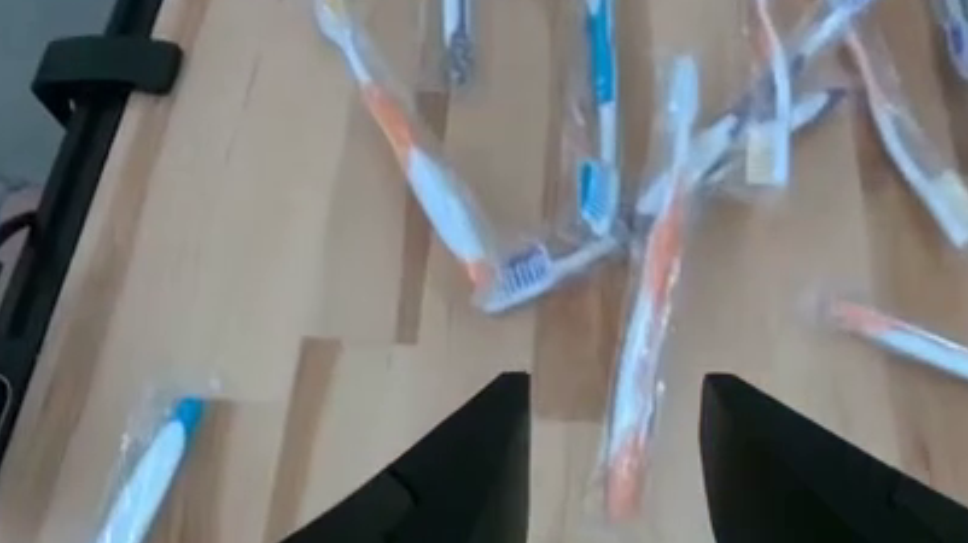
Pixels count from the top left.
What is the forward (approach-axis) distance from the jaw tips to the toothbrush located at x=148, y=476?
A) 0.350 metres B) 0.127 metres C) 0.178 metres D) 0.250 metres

B

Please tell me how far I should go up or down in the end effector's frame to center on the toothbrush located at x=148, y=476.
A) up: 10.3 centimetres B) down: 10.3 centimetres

B

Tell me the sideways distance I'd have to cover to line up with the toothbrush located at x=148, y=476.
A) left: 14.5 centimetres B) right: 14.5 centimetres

A

